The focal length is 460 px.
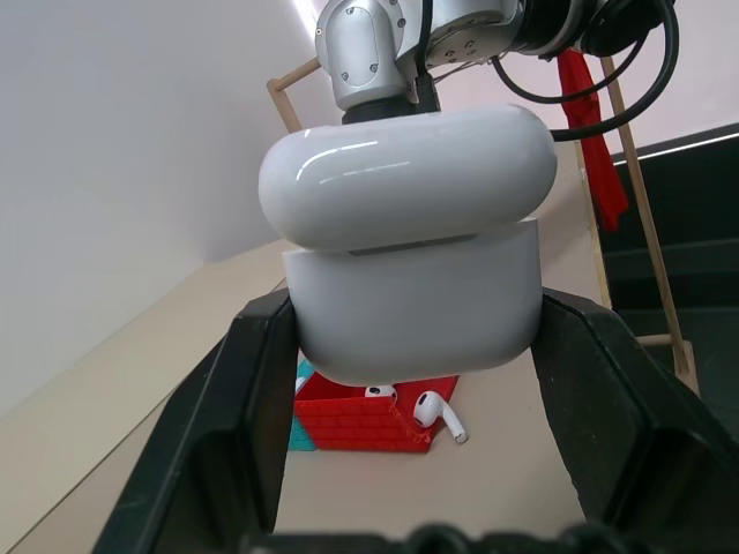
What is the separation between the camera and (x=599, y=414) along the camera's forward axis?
0.220ft

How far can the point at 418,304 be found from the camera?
0.275 feet

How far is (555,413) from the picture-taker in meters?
0.082

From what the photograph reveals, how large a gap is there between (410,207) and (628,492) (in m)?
0.052

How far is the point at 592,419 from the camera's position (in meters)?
0.069

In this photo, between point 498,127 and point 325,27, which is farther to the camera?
point 325,27

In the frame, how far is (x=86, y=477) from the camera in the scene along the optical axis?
0.352m

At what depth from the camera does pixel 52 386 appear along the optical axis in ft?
2.090

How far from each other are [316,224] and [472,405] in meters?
0.182

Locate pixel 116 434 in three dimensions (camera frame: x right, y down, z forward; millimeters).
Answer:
(-224, 137, 396)

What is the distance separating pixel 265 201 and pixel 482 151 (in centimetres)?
3.6

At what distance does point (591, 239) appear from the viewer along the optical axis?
0.326m

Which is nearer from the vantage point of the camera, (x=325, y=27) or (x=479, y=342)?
(x=479, y=342)

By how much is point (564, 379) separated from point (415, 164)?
0.150 ft

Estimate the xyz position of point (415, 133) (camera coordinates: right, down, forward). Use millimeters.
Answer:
(7, -23, 70)

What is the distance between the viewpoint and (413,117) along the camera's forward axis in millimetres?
73

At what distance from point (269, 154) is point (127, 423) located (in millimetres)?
418

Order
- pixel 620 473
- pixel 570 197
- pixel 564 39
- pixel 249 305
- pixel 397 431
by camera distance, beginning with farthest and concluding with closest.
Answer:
pixel 570 197
pixel 564 39
pixel 397 431
pixel 249 305
pixel 620 473

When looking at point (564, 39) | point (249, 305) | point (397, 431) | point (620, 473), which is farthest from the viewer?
point (564, 39)

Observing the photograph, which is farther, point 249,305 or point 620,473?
point 249,305

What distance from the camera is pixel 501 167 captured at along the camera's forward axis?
7.2cm

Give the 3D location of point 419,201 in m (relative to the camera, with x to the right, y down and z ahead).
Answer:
(0.008, -0.013, 0.073)

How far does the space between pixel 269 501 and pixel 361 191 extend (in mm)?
50
